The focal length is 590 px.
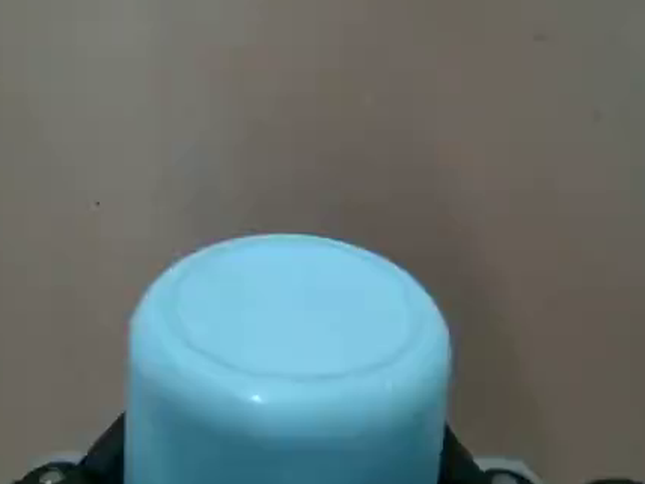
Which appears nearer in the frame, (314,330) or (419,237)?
(314,330)

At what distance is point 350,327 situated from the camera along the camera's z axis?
0.103 meters

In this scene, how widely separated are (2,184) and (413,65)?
0.332 metres

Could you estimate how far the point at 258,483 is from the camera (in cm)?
9.1

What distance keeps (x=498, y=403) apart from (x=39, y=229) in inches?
13.42

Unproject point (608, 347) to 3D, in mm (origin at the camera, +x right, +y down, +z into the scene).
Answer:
(204, 75, 420)

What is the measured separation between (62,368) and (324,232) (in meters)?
0.200

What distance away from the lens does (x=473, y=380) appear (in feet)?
1.327

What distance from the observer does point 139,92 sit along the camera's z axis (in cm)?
45.3

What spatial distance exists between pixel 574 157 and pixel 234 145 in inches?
10.69

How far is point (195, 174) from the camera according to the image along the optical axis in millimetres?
436

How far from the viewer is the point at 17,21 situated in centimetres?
46.5

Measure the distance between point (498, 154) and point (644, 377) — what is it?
0.193 m

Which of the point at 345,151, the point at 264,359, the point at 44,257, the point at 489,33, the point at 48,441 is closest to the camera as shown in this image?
the point at 264,359

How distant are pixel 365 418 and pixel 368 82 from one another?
16.37 inches

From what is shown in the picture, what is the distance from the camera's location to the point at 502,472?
0.343 ft

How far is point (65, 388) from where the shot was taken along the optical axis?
14.97 inches

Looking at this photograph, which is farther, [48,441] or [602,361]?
[602,361]

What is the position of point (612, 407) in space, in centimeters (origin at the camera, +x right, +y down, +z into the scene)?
(20.0, 11.4, 40.6)

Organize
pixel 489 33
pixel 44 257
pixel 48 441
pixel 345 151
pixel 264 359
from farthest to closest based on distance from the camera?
pixel 489 33, pixel 345 151, pixel 44 257, pixel 48 441, pixel 264 359

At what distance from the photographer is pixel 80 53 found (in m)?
0.460

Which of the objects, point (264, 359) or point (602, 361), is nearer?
point (264, 359)

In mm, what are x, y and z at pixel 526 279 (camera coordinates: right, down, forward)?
(150, 28, 431)
